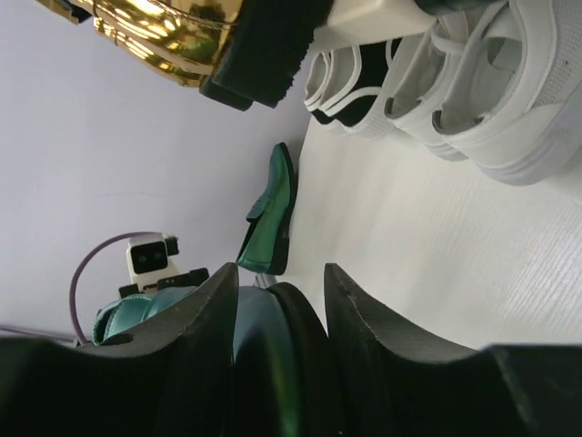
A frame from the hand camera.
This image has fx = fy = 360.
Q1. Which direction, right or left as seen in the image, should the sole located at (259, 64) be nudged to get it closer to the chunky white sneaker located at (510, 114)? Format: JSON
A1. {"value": "right"}

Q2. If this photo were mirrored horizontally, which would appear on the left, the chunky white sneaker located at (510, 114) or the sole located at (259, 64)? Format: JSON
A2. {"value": "the chunky white sneaker"}

